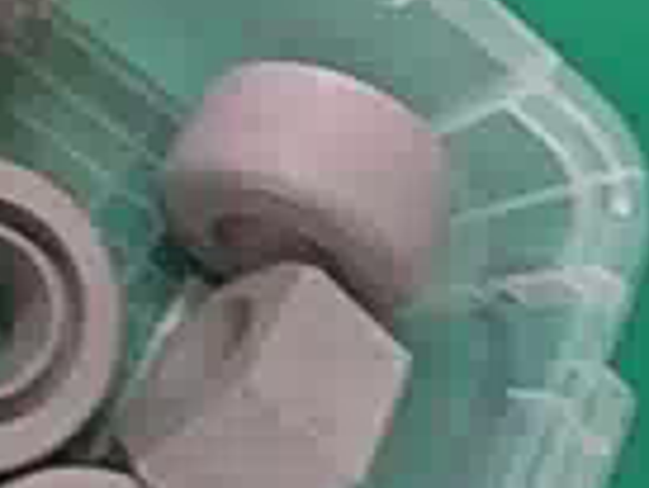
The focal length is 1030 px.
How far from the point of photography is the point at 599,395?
31.9cm

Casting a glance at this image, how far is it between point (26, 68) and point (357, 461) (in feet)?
0.626

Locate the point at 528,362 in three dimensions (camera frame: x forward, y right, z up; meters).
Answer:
(0.322, 0.058, -0.035)

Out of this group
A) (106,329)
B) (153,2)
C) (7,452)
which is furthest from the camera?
(153,2)

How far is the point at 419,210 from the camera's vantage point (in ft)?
1.132

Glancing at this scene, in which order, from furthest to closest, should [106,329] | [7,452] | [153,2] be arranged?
1. [153,2]
2. [106,329]
3. [7,452]

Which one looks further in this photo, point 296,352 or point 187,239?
point 187,239

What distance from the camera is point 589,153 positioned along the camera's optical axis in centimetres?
33.6

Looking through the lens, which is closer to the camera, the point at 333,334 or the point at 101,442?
the point at 333,334

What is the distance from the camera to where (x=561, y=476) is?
12.05 inches

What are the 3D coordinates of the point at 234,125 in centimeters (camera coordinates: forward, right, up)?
(33.6, -3.0, 3.9)

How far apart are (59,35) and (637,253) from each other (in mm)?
220

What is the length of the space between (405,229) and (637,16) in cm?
29.8

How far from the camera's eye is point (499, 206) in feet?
1.216

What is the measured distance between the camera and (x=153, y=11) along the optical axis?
14.43 inches

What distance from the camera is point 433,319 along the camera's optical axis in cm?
37.6

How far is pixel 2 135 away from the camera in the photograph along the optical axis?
371mm

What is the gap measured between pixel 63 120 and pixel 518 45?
0.169 meters

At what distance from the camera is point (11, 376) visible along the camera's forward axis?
31.5 cm

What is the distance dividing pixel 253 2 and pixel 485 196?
0.105 metres

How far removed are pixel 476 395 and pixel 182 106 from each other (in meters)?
0.164

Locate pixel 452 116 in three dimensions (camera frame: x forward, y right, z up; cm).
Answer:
(35.1, 4.0, 4.2)
